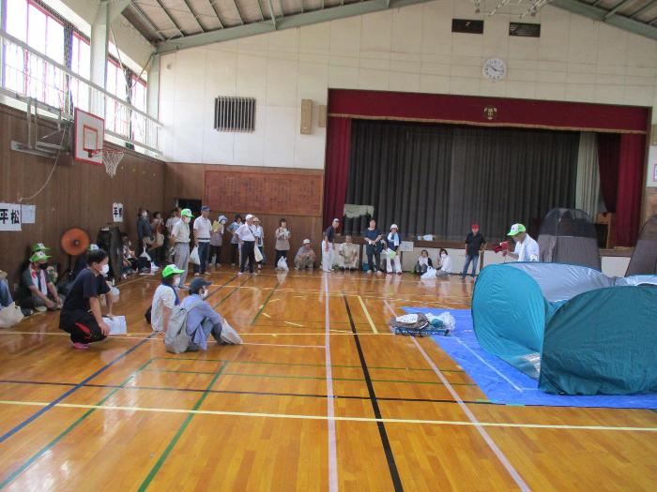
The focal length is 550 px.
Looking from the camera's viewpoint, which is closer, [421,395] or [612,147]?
[421,395]

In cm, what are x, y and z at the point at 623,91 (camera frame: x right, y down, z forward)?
(934, -490, 1753)

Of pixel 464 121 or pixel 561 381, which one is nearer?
pixel 561 381

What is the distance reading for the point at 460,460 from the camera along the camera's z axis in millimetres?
3828

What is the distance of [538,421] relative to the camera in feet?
15.2

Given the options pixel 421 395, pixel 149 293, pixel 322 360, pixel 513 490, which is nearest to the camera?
pixel 513 490

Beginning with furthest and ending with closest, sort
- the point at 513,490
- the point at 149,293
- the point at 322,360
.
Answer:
the point at 149,293 > the point at 322,360 > the point at 513,490

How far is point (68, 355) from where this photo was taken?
6027 mm

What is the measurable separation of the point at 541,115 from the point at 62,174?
46.1 feet

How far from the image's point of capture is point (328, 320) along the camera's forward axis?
28.6ft

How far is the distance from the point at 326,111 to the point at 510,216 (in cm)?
784

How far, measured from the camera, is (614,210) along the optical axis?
18.7m

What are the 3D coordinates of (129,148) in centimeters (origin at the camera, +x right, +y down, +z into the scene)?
(-525, -258, 1465)

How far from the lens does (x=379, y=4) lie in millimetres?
17266

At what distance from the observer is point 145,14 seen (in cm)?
1470

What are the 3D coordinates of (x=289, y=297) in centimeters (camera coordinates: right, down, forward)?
(-76, 101, 1079)

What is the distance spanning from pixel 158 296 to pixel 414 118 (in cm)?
1243

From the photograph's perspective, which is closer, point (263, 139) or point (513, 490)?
point (513, 490)

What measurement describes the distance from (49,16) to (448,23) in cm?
1160

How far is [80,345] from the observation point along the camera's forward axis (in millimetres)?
6305

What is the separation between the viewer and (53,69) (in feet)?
34.7

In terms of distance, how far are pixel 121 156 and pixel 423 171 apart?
11002 mm

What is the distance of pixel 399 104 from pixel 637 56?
25.4 feet
